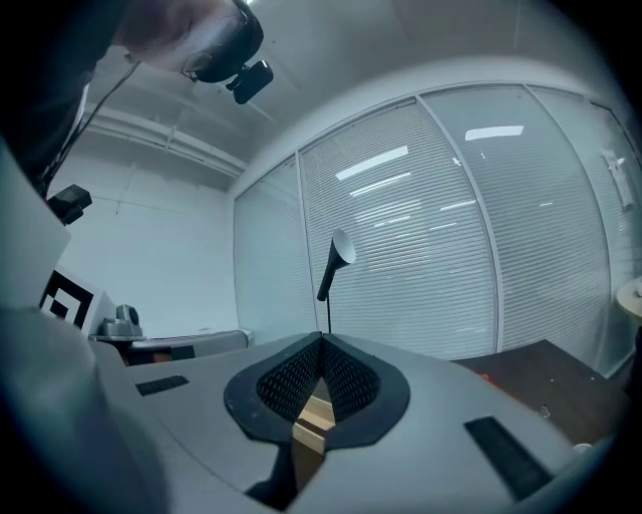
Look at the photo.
distance from pixel (235, 208) to pixel (396, 265)?
[A] 0.78 metres
[B] 1.87 metres
[C] 2.89 metres
[D] 1.21 metres
Answer: B
Guess how far pixel (396, 265) is from the lens.
[A] 0.76 metres
[B] 1.50 metres
Answer: A
How far is pixel (188, 233) from where the picture was taken?
[A] 0.50 metres
[B] 0.82 metres
[C] 1.33 metres
Answer: C
Is the camera closer to pixel (235, 208) than to pixel (283, 317)?
[A] No
[B] Yes
Answer: A
